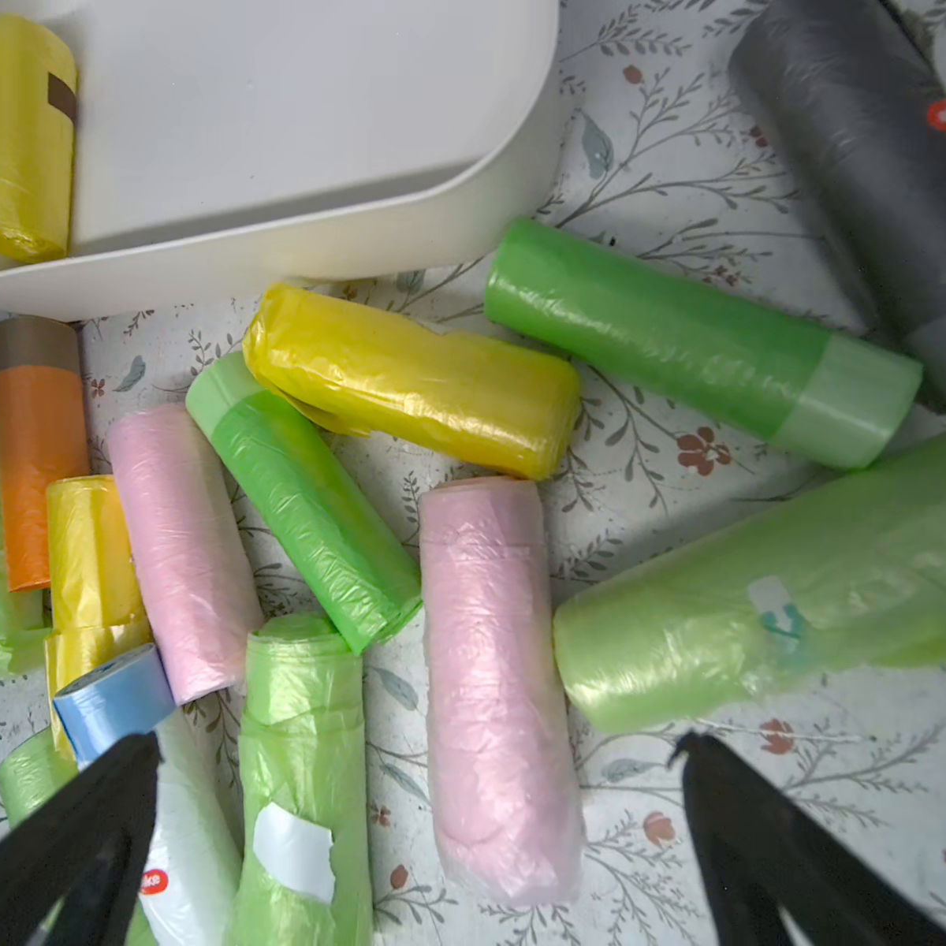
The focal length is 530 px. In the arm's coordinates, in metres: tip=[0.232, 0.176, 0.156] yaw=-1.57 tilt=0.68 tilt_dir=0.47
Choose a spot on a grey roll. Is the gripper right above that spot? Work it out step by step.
Grey roll: at (918, 206)
Spot straight below the gripper: (526, 651)
Offset right in the picture: about 0.128 m
Offset up in the picture: about 0.139 m
Picture right, in the arm's axes = (cos(yaw), sin(yaw)) = (cos(-1.57), sin(-1.57)) = (0.001, -1.000)
Picture up, in the arm's axes = (-sin(yaw), cos(yaw)) = (1.000, 0.001)
Move = offset right * picture right + offset up * picture up = 0.128 * (0.001, -1.000) + 0.139 * (1.000, 0.001) = (0.139, -0.128) m
Goal = tip + move = (0.232, 0.176) + (0.139, -0.128) = (0.371, 0.048) m
Length of the move = sqrt(0.139^2 + (-0.128)^2) = 0.189 m
Lined up (within 0.02 m)? 0.189 >= 0.02, so no
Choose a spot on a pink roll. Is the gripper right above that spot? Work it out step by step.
Pink roll: at (497, 679)
Spot straight below the gripper: (526, 651)
Offset right in the picture: about -0.011 m
Offset up in the picture: about -0.010 m
Picture right, in the arm's axes = (cos(yaw), sin(yaw)) = (cos(-1.57), sin(-1.57)) = (0.001, -1.000)
Picture up, in the arm's axes = (-sin(yaw), cos(yaw)) = (1.000, 0.001)
Move = offset right * picture right + offset up * picture up = -0.011 * (0.001, -1.000) + (-0.010) * (1.000, 0.001) = (-0.010, 0.011) m
Goal = tip + move = (0.232, 0.176) + (-0.010, 0.011) = (0.222, 0.187) m
Length of the move = sqrt((-0.010)^2 + 0.011^2) = 0.015 m
Lined up (within 0.02 m)? 0.015 < 0.02, so yes
